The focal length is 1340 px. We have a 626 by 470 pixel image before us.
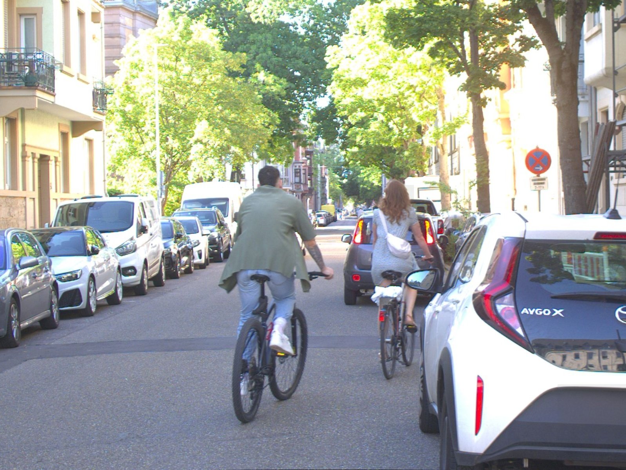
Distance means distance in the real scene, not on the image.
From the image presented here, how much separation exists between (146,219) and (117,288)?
423 cm

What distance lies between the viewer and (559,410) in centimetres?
621

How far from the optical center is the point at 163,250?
89.9 ft

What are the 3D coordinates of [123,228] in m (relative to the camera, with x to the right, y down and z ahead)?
(-3.73, -0.13, 26.35)

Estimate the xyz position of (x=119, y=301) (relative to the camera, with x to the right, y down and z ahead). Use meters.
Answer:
(-3.47, 1.18, 24.12)

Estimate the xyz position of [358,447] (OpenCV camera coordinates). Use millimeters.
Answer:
(299, 1367, 8700)

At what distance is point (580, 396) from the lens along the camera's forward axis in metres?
6.16

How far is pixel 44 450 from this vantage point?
889 centimetres

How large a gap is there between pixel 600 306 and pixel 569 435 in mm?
614

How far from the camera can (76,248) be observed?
21.8 metres

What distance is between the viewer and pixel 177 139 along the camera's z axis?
66.2m

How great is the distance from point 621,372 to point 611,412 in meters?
0.19

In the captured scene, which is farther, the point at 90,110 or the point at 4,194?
the point at 90,110

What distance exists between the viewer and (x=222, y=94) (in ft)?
208

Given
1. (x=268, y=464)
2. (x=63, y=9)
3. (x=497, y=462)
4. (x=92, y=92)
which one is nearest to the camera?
(x=497, y=462)

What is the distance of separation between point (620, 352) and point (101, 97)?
111ft

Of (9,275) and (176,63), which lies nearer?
(9,275)

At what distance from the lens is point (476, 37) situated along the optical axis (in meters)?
36.4

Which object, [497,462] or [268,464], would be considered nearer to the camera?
[497,462]

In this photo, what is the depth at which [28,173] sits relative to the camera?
3460 cm

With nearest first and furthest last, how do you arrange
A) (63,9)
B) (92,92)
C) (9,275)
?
1. (9,275)
2. (63,9)
3. (92,92)

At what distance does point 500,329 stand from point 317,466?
212 cm

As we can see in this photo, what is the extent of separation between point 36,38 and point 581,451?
1201 inches
